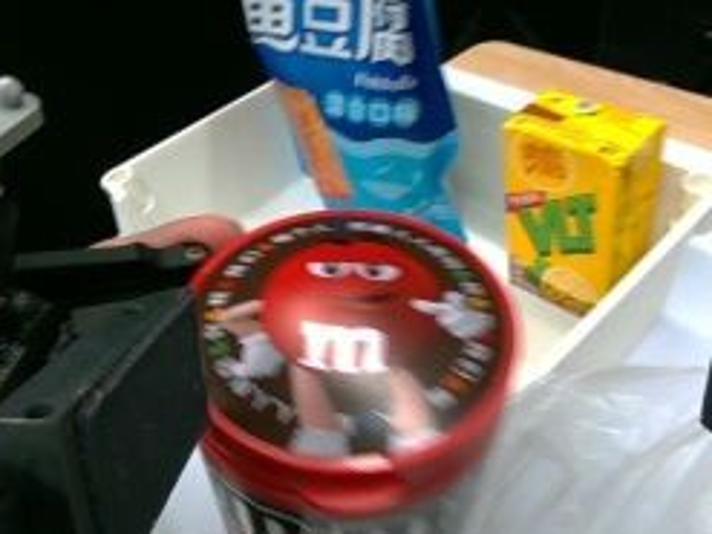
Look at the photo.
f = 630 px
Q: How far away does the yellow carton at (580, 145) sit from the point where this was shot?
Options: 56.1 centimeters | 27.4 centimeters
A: 27.4 centimeters
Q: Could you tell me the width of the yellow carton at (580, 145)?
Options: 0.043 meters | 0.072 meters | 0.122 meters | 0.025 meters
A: 0.072 meters
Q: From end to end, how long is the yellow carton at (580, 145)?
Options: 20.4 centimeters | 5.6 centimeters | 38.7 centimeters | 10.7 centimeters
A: 10.7 centimeters
